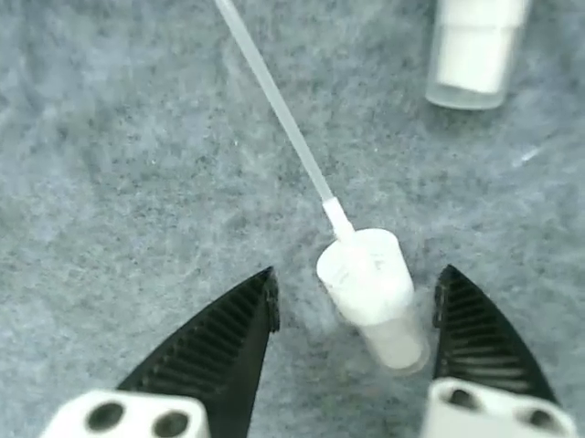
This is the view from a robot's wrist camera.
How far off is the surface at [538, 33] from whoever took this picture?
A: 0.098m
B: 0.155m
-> A: 0.098m
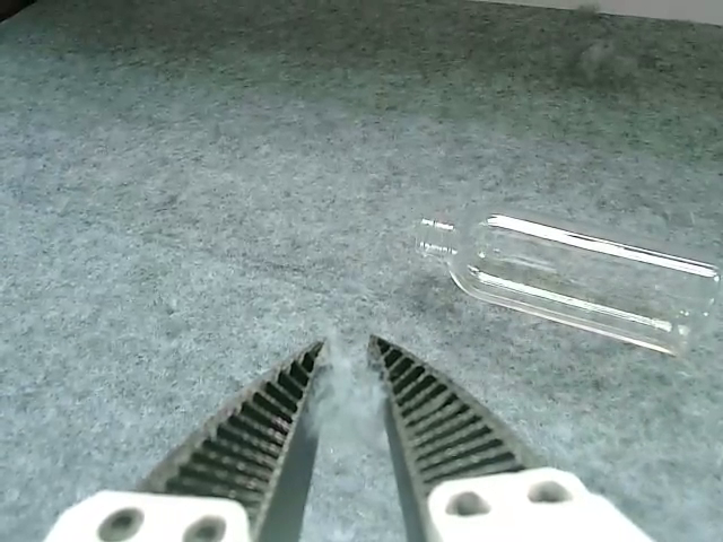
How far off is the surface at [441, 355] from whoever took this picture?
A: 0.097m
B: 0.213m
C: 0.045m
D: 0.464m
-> B: 0.213m
